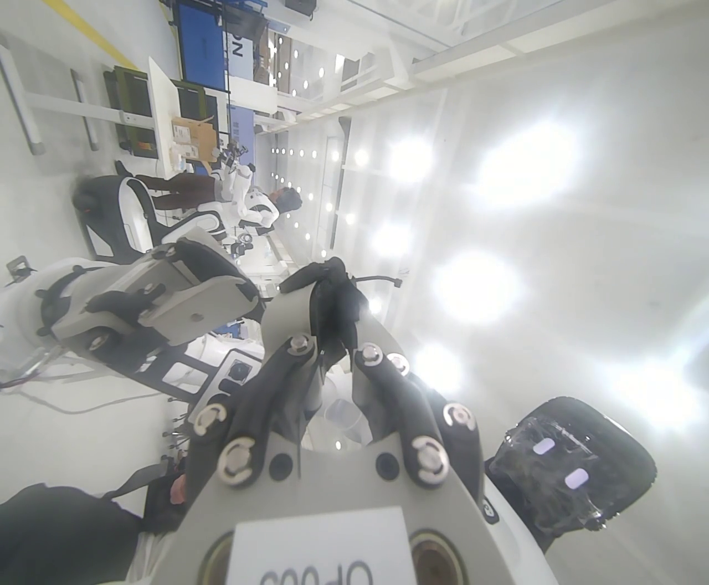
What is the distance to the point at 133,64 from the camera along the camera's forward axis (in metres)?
2.65

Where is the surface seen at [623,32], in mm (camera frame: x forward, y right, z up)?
(3037, 3479, 3181)

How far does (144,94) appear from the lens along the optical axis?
2154 mm

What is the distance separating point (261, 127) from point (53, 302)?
8.71m

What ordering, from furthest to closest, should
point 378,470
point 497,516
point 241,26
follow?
1. point 241,26
2. point 497,516
3. point 378,470

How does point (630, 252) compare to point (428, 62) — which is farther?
point (428, 62)

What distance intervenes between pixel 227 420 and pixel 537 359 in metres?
4.77

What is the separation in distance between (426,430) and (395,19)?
21.219 feet

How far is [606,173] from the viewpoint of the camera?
10.241ft

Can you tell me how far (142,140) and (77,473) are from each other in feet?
8.99

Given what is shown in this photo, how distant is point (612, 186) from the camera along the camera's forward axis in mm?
3083

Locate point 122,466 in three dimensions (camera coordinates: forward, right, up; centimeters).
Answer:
(196.4, -174.2, -140.0)

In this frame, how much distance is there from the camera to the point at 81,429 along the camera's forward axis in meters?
1.52

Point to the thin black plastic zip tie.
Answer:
(378, 277)

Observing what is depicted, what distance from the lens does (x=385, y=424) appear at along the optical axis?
0.08m

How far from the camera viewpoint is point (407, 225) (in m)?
5.13

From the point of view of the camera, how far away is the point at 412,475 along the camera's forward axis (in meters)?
0.06

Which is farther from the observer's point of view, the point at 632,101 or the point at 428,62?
the point at 428,62
